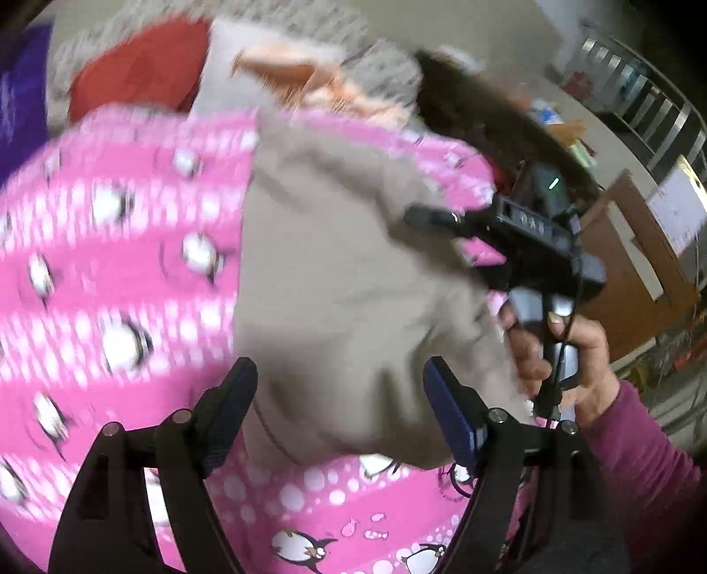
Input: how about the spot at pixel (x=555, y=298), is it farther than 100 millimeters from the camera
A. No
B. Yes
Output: B.
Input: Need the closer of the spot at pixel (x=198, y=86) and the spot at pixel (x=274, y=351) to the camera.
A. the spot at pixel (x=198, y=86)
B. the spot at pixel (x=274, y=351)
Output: B.
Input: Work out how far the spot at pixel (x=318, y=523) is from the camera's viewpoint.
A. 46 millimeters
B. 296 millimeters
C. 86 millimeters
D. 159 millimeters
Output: D.
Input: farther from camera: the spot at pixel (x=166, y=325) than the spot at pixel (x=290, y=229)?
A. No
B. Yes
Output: A.
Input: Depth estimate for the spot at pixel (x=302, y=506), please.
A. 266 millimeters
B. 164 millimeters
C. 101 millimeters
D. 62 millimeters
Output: B.
